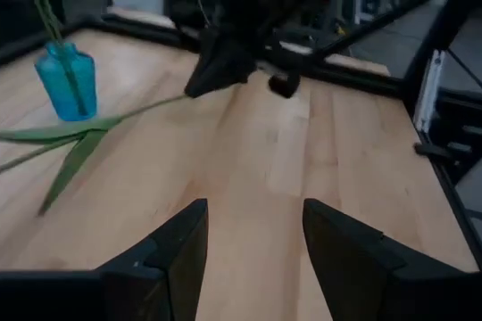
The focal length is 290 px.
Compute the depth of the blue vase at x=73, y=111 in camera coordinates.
15.7 inches.
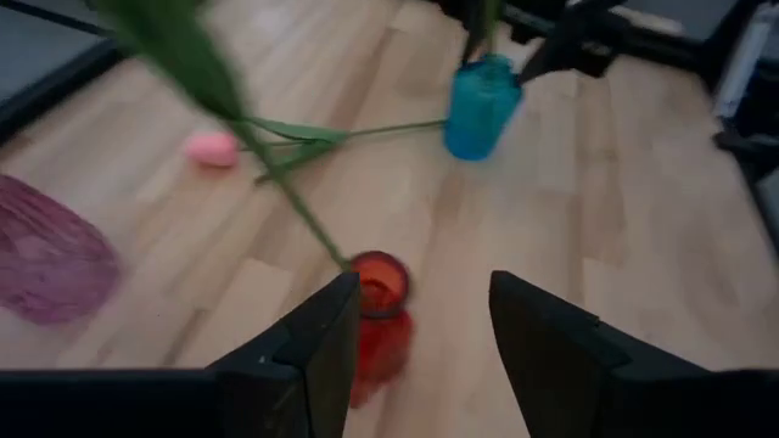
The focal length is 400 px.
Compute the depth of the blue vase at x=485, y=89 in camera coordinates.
14.4 inches.
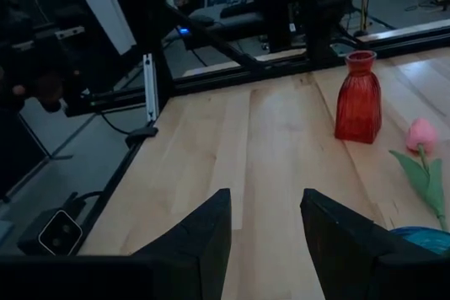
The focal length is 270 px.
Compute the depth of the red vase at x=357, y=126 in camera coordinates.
14.1 inches.
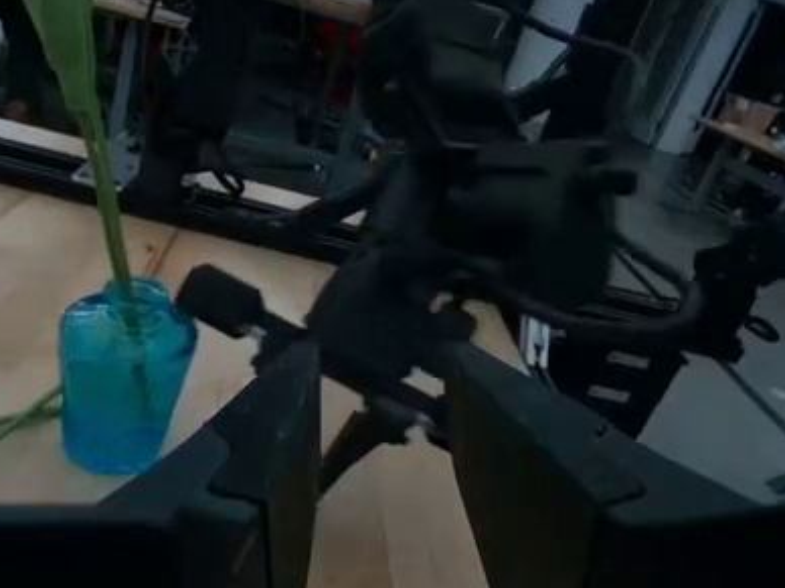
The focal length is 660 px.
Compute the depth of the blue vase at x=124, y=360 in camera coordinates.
12.4 inches.
